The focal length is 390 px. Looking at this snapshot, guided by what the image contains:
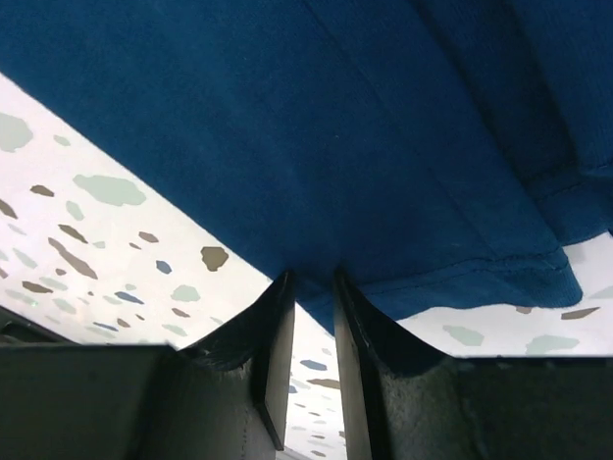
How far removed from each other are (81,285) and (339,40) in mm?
196

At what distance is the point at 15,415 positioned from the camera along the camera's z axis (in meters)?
0.031

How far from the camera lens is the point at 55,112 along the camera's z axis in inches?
4.77

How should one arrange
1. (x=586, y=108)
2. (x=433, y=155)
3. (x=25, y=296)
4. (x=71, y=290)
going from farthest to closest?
(x=25, y=296) > (x=71, y=290) > (x=433, y=155) > (x=586, y=108)

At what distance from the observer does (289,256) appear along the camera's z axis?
0.145 m

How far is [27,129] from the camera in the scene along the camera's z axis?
13.0cm

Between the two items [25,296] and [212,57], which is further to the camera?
[25,296]

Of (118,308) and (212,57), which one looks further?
(118,308)

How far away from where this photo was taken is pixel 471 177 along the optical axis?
100mm

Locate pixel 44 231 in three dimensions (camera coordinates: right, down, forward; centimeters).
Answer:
(-12.0, 0.1, 17.8)

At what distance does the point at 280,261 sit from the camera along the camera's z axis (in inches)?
5.85

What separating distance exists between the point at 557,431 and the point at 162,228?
148 mm

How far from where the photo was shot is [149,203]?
145 mm

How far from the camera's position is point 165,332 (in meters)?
0.236

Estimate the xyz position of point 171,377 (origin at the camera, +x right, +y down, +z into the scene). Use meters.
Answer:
(-0.012, 0.013, 0.034)

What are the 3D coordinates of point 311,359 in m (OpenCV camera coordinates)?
(0.003, 0.073, 0.216)

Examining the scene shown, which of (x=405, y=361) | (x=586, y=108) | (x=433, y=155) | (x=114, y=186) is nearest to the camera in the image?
(x=405, y=361)

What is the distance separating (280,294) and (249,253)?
3.9 centimetres

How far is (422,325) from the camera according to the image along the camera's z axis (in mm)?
164

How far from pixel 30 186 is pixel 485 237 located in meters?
0.169

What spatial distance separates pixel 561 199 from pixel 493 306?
5.9cm

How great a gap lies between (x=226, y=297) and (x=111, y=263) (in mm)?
57

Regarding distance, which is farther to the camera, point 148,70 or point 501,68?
point 148,70
